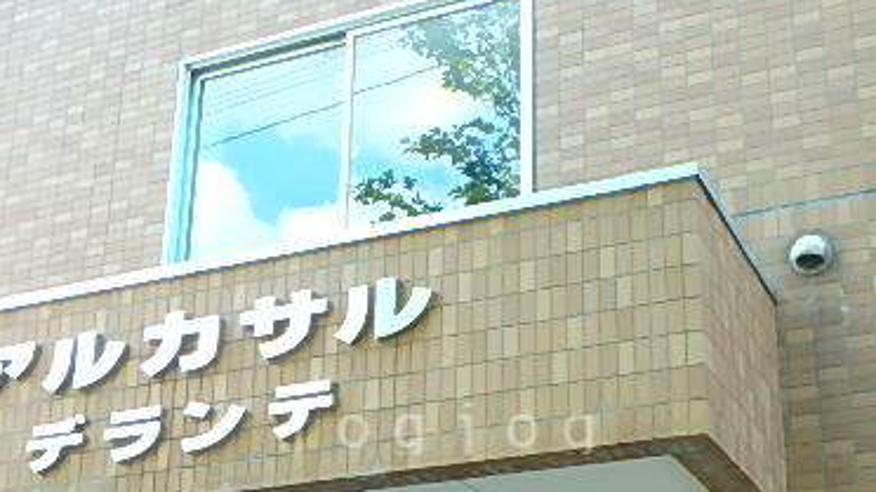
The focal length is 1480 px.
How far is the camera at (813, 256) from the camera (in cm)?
497.9
